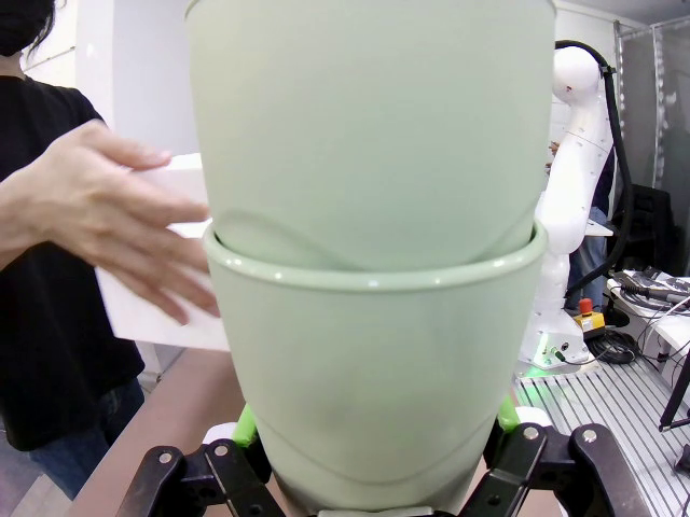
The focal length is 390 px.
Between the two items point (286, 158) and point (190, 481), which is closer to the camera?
point (286, 158)

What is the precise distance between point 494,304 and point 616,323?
117.2cm

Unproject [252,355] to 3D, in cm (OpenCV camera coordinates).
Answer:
(-1.8, 1.7, 7.3)

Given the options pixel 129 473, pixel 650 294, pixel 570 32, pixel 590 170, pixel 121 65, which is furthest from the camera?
pixel 570 32

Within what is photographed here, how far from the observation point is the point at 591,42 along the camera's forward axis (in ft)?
9.475

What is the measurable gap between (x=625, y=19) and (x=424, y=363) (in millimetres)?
4590

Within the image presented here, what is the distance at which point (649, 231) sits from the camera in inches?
88.69

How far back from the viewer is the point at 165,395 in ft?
1.931

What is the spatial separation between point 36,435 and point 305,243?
2.492ft

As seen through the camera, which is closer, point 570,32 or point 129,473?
point 129,473

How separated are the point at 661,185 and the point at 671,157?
0.273 metres

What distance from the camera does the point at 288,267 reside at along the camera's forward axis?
0.205 feet

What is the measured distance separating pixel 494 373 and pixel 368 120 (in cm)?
5.5

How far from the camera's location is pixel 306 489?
0.289 ft

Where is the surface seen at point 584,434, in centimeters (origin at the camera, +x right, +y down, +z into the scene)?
(6.3, 4.5, 8.4)

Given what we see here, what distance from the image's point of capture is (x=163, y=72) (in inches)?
78.27

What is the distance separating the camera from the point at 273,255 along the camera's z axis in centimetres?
6.3

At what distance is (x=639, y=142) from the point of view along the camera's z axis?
9.195ft

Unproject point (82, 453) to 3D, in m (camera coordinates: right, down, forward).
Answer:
(-0.530, 0.374, 0.588)

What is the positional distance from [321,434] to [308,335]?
2.5 centimetres

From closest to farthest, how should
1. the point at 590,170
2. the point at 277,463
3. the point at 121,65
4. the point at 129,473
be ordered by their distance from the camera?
the point at 277,463 → the point at 129,473 → the point at 590,170 → the point at 121,65

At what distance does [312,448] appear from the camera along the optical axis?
7.9cm

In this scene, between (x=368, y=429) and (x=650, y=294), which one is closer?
(x=368, y=429)
